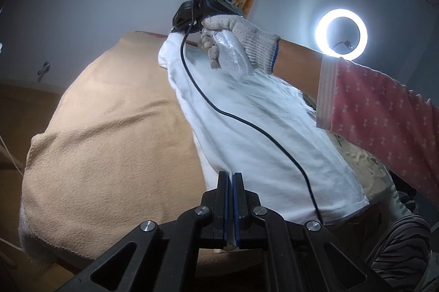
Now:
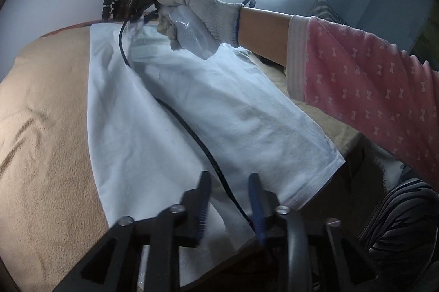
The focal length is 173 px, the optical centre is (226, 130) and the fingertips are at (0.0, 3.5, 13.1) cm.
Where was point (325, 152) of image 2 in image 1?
[357, 192]
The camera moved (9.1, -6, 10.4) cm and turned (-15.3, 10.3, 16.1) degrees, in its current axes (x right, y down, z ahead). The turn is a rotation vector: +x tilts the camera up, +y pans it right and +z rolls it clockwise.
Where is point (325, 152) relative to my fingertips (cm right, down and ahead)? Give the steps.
In image 1: (357, 192)
Lens distortion: too large to triangulate
Estimated depth ≈ 24.3 cm
Right of the camera ≈ 15.8 cm
Down from the camera ≈ 3.5 cm
From the fingertips = (right, down, depth) - fingertips = (15.8, 3.5, 24.3) - (0.0, 3.5, 13.1) = (15.8, 0.0, 11.2) cm
Between the fingers? no
